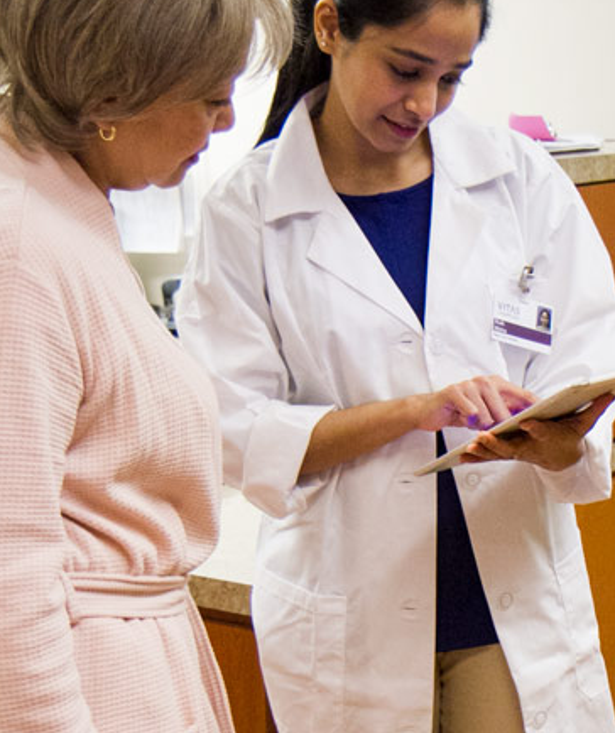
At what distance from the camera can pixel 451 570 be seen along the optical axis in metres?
1.52

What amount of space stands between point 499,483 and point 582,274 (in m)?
0.25

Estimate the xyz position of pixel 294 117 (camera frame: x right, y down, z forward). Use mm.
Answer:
(-14, -281, 1580)

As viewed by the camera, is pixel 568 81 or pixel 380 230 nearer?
pixel 380 230

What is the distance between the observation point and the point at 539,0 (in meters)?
3.02

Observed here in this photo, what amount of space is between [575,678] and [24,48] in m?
0.97

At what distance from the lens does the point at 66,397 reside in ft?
2.85

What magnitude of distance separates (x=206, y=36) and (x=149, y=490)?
0.31 meters

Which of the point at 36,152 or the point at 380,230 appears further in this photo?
the point at 380,230

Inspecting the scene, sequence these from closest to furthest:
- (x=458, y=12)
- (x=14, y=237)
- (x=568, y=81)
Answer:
(x=14, y=237)
(x=458, y=12)
(x=568, y=81)

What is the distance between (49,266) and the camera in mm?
880

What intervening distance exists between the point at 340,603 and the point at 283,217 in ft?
1.39

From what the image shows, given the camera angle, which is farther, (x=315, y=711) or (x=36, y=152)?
(x=315, y=711)

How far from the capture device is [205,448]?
0.99 meters

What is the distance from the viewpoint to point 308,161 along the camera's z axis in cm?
155

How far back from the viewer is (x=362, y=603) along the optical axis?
1504 mm

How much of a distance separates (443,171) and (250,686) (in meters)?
0.66

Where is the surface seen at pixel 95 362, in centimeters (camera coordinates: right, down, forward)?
(-14, 0, 89)

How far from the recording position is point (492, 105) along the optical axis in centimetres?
312

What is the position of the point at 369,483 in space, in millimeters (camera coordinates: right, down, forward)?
(66, 126, 1501)

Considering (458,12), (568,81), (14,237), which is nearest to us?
(14,237)

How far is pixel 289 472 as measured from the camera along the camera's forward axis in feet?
4.78
